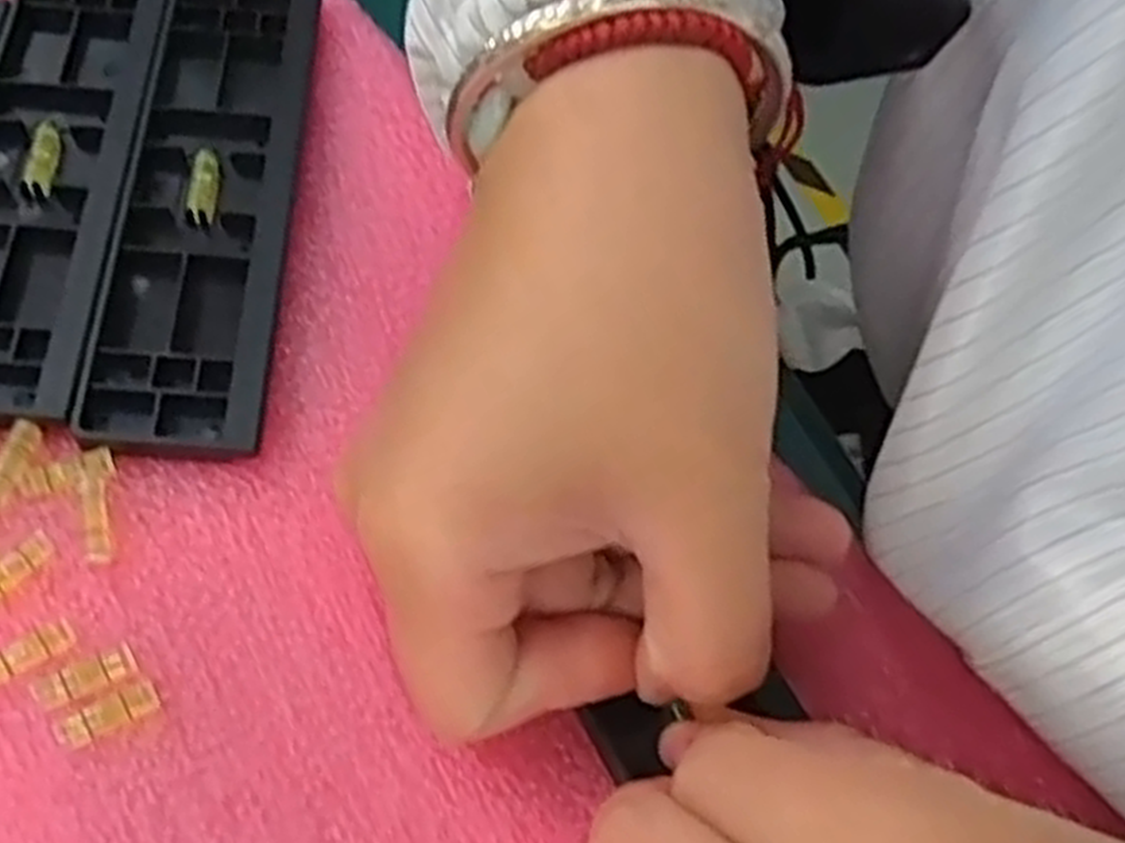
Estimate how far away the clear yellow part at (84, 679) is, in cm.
21.5
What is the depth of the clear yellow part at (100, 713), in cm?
21.3
